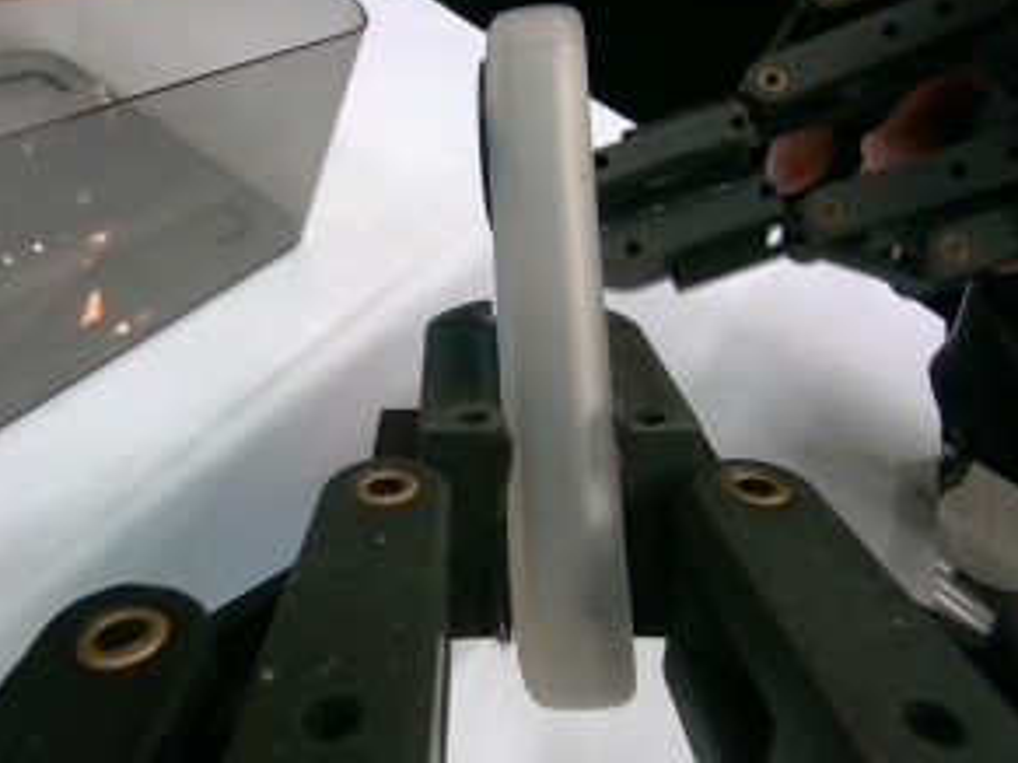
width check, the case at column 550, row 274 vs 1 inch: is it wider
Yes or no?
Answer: no
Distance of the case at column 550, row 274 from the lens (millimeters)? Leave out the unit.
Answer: 84
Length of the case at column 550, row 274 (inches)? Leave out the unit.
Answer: 3.1
